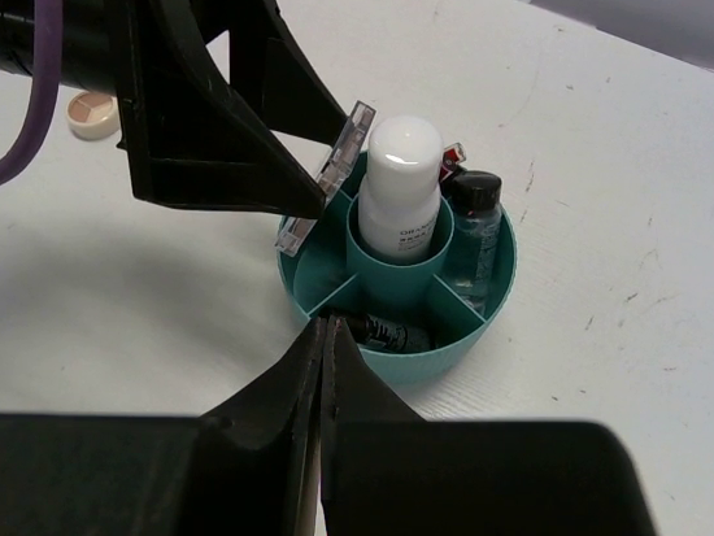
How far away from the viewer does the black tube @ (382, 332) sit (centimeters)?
approximately 30.8cm
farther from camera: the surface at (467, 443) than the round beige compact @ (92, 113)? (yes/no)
no
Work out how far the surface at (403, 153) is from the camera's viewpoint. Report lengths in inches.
approximately 9.1in
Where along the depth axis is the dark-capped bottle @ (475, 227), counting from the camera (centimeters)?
approximately 31.7cm
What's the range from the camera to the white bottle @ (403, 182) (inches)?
approximately 9.3in
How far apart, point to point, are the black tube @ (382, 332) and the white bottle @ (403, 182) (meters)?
approximately 0.106m
